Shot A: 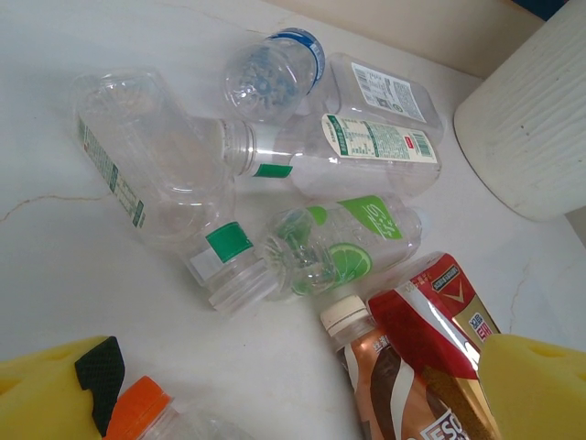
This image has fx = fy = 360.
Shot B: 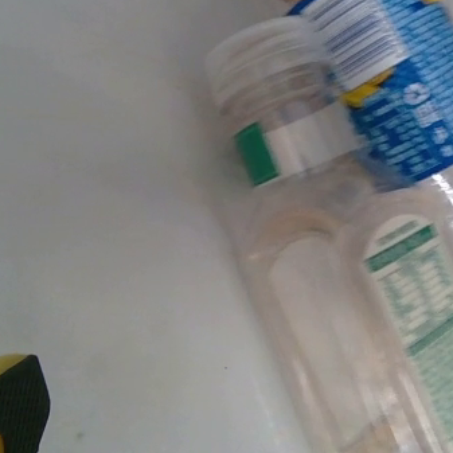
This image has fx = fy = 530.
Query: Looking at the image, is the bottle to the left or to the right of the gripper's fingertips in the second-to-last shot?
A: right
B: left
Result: A
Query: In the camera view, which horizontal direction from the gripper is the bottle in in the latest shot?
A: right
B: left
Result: A
